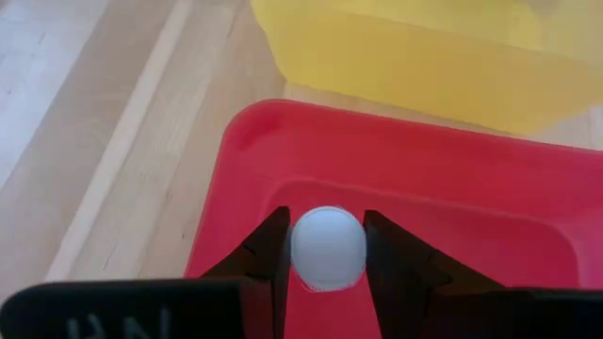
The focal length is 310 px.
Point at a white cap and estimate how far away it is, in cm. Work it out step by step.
Pixel: (328, 247)
Endpoints: (328, 206), (328, 291)
Size in the image = 291 - 206 = 85 px
Real size ~ 2.7 cm
Depth = focal length * real size / size in the image = 310 * 2.7 / 85 = 9.8 cm
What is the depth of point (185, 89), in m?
0.192
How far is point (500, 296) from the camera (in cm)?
3.9
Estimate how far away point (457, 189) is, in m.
0.152
